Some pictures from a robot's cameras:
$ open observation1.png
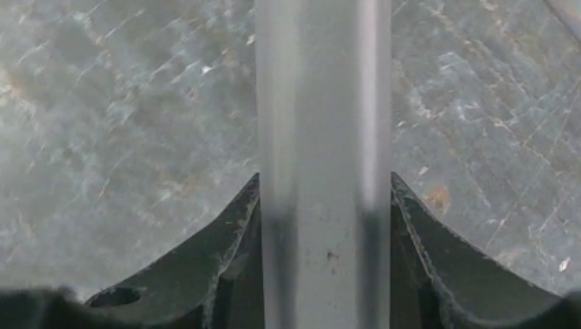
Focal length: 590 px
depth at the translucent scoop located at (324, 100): 0.111 meters.
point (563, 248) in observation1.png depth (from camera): 0.385 meters.
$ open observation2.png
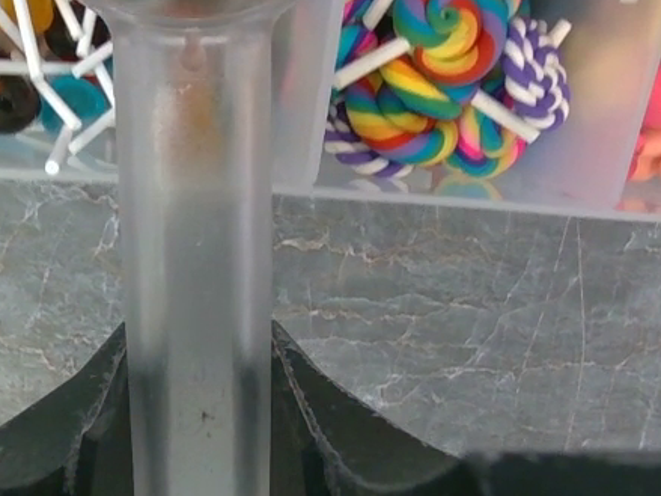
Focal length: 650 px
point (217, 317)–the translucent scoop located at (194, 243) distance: 0.014 meters.
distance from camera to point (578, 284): 0.230 meters.
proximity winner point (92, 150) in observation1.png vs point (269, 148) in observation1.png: Point (269, 148) in observation1.png.
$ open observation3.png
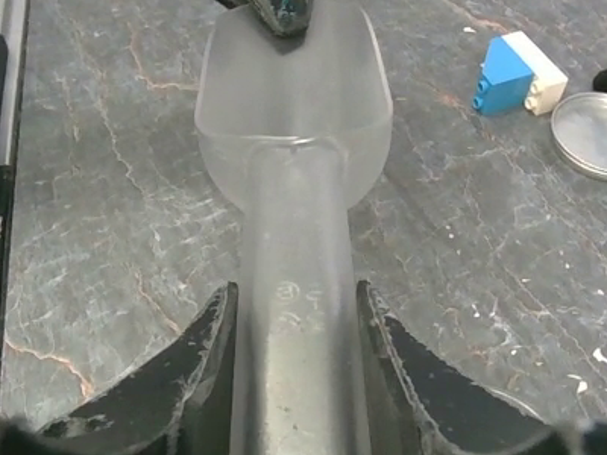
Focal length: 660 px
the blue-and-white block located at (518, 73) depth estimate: 0.495 meters.
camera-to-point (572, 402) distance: 0.372 meters.
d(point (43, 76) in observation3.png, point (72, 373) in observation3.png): 0.269 meters.
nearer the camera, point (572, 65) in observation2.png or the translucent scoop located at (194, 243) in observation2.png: The translucent scoop located at (194, 243) in observation2.png.
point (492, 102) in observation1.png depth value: 0.321 meters.
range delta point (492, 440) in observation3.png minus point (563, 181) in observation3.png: -0.404 meters.
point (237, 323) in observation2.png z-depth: 0.113 meters.
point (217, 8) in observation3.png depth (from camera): 0.592 meters.
